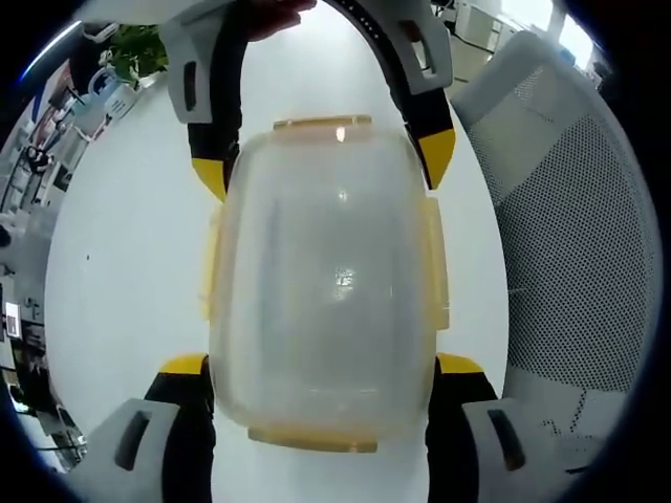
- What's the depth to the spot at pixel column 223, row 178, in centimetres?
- 11.5 cm
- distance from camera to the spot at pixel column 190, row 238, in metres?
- 0.193 m
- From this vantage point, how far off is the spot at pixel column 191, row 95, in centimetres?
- 7.0 cm
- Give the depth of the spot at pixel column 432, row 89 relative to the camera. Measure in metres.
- 0.067 m
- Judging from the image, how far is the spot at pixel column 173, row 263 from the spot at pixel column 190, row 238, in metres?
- 0.033 m
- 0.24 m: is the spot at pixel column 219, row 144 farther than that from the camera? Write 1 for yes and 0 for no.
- 0
